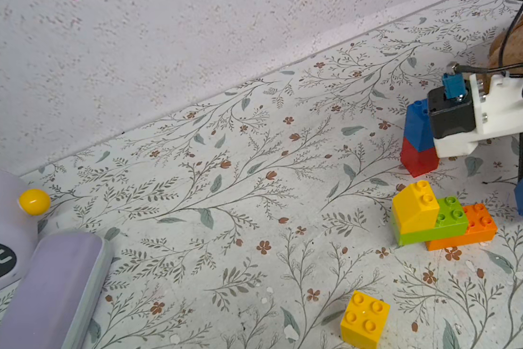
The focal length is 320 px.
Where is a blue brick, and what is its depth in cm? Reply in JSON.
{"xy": [419, 133], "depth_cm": 33.3}
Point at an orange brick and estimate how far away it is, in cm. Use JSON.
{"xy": [482, 227], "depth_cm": 30.3}
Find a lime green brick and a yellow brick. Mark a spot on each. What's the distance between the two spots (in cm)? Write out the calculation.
Lime green brick: at (451, 225), depth ≈ 29.3 cm
Yellow brick: at (365, 316), depth ≈ 26.0 cm
Gap across the image ≈ 11.0 cm
Depth gap = 29.3 − 26.0 = 3.3 cm
Straight-line distance = √(gap across the image² + depth gap²) = √(11.0² + 3.3²) = 11.5 cm
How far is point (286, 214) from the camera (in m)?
0.380
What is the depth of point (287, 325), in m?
0.304
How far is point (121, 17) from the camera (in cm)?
45.7
